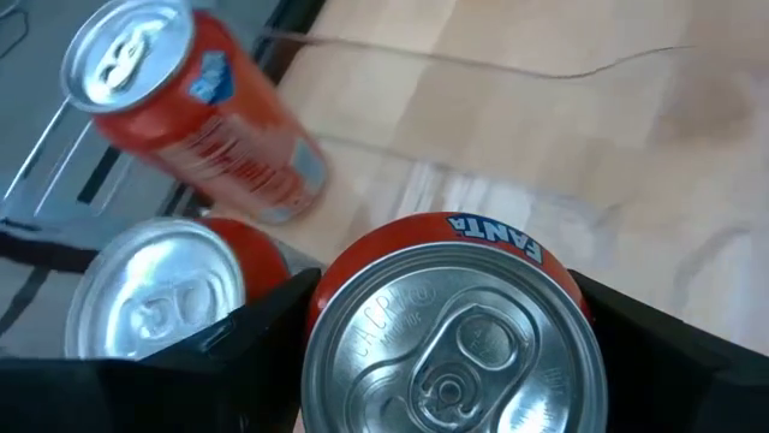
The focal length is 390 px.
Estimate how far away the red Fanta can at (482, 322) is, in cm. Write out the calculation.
Physical size ~ 5.3 cm
Edge pixels: (308, 322), (589, 322)
Apparent size = 589 - 308 = 281 px
Depth = focal length * physical size / apparent size = 390 * 5.3 / 281 = 7.4 cm
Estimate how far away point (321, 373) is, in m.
0.074
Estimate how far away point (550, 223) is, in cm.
21.4
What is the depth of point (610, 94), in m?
0.230
